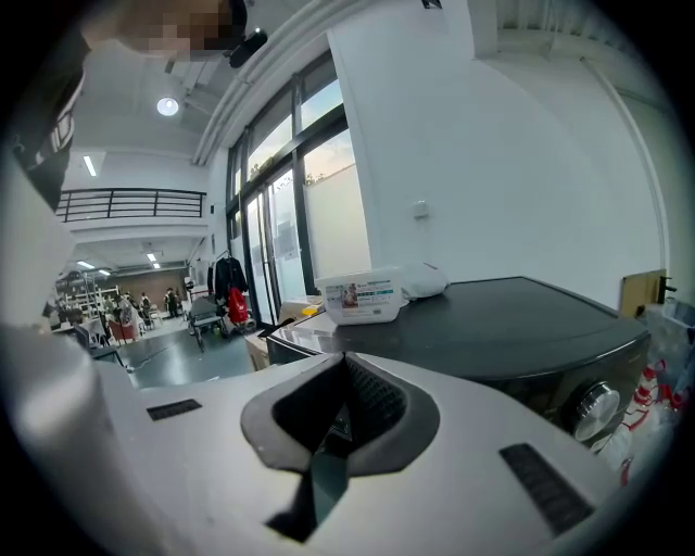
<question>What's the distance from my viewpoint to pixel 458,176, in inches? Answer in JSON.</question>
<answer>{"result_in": 29.9}</answer>
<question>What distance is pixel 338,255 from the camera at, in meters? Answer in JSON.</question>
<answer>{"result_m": 1.712}</answer>
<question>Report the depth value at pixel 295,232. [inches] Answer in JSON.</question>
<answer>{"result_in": 79.1}</answer>
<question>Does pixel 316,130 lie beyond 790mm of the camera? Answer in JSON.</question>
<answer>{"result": true}</answer>
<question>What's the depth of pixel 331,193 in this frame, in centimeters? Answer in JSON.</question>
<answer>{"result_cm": 168.8}</answer>
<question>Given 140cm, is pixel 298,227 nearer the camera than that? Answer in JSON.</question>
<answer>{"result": false}</answer>
